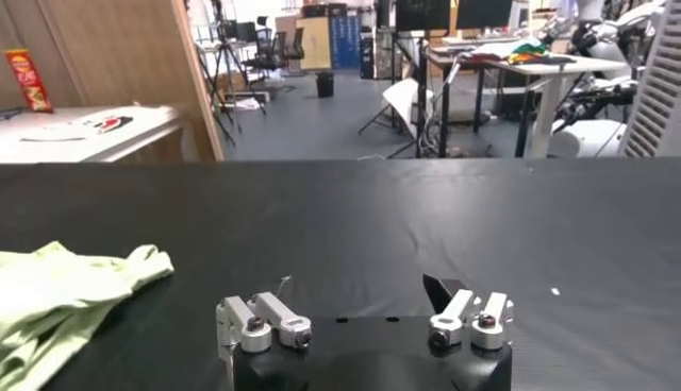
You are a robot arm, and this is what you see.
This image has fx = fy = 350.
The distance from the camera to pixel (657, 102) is 101.6 cm.
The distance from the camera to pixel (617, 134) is 226.0 cm.
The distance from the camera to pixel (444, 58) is 212.4 cm.
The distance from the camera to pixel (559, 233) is 38.2 cm.
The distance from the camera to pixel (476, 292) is 31.4 cm.
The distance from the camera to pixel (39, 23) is 129.8 cm.
